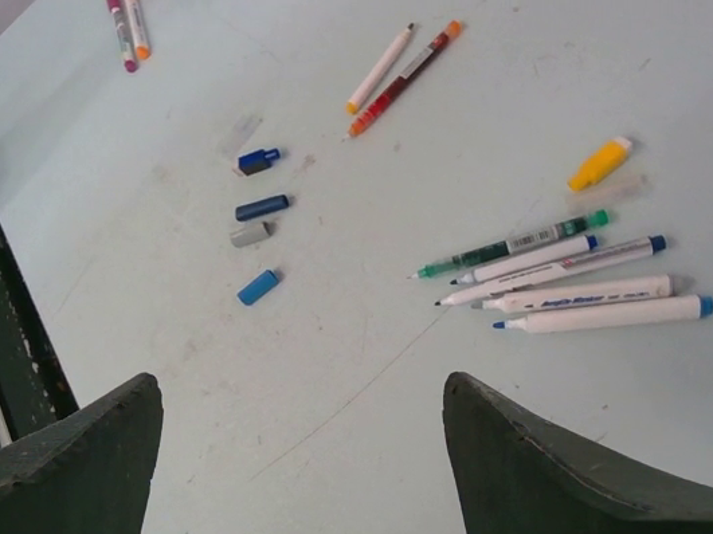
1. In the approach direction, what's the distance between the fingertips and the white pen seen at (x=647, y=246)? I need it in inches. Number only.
6.1
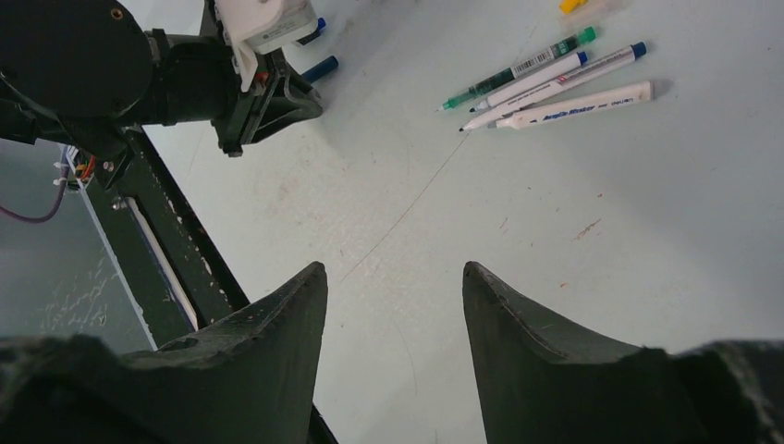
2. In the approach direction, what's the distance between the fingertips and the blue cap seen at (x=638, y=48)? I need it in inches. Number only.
6.7
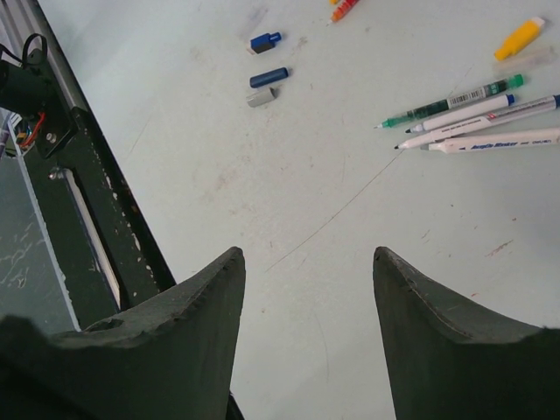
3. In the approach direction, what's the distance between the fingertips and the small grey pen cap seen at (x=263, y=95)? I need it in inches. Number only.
10.4
